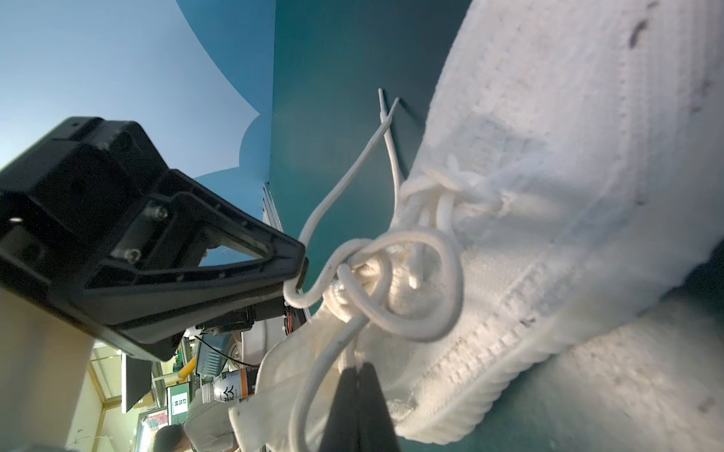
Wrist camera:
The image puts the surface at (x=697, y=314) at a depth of 3.3 inches.
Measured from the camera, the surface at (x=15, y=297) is 4.1 inches away.
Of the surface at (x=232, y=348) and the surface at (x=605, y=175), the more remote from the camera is the surface at (x=232, y=348).
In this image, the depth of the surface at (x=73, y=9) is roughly 17.6 inches.
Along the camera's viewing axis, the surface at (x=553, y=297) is 3.6 inches out.
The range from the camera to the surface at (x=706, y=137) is 2.5 inches.
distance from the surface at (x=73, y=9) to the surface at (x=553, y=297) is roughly 28.2 inches
